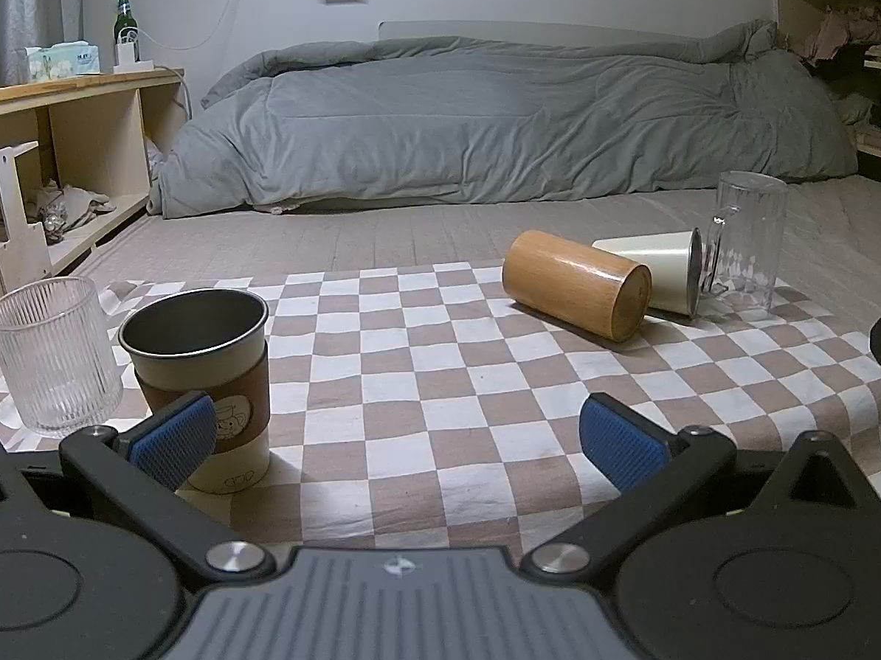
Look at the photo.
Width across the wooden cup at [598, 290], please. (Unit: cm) 6.7 centimeters
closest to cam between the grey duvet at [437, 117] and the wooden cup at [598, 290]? the wooden cup
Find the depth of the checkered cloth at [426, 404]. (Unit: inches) 15.0 inches
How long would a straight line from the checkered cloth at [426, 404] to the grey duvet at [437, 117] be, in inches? 36.1 inches
